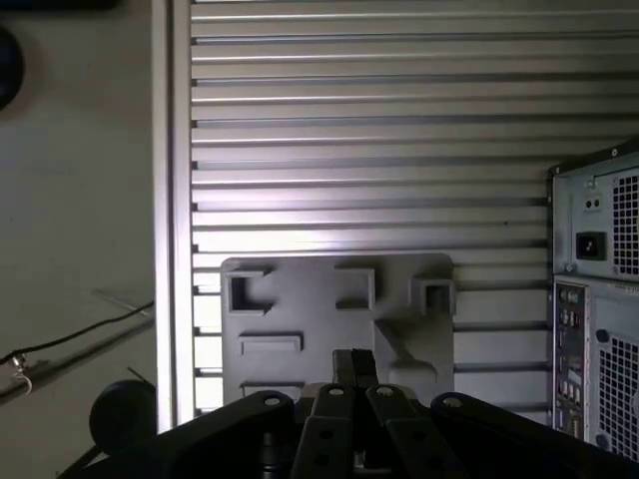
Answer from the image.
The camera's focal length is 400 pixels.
> Can you tell how much farther the camera is from the spot at x=78, y=353 than from the spot at x=553, y=441?
A) 18.2 inches
B) 8.4 inches
A)
> Which is the more faraway one, the spot at x=402, y=67 or the spot at x=40, y=249?
A) the spot at x=402, y=67
B) the spot at x=40, y=249
B)
> I want the one farther from the camera, the spot at x=499, y=265 or the spot at x=432, y=433.
A) the spot at x=499, y=265
B) the spot at x=432, y=433
A)
